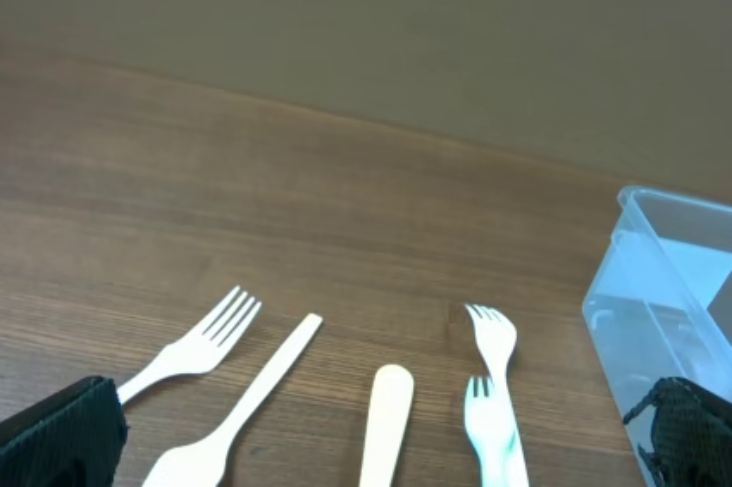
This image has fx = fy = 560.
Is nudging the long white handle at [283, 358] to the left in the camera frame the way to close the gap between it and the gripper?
no
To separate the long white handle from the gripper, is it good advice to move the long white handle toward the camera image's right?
no
